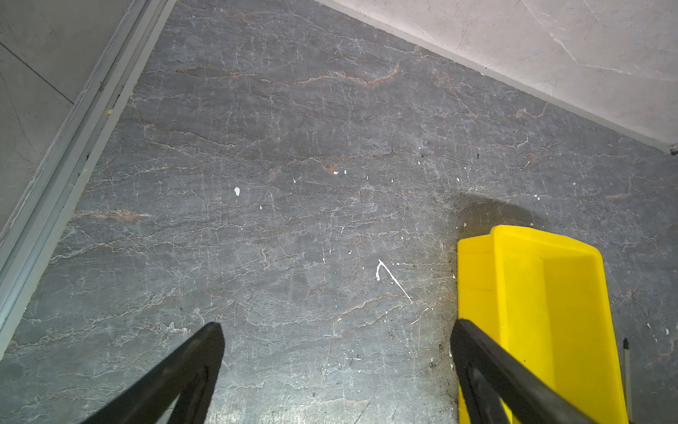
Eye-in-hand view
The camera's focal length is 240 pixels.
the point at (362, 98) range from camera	36.8 cm
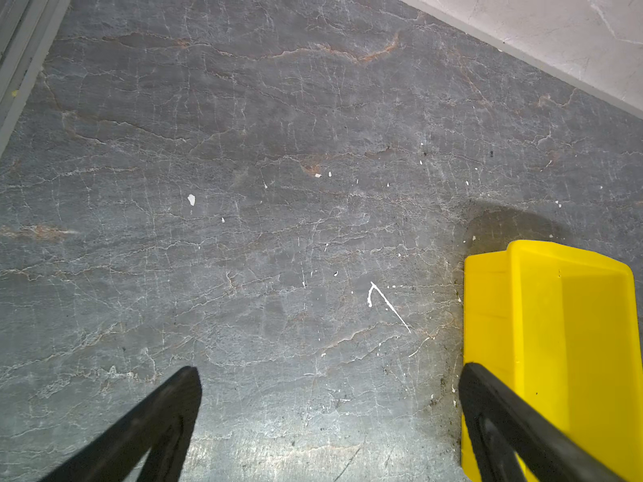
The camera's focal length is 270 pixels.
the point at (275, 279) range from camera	27.2 cm
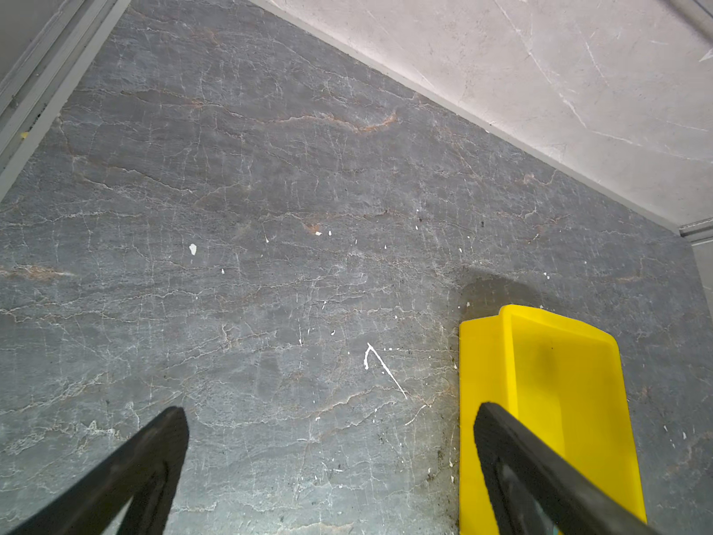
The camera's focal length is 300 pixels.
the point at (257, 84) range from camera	34.6 cm
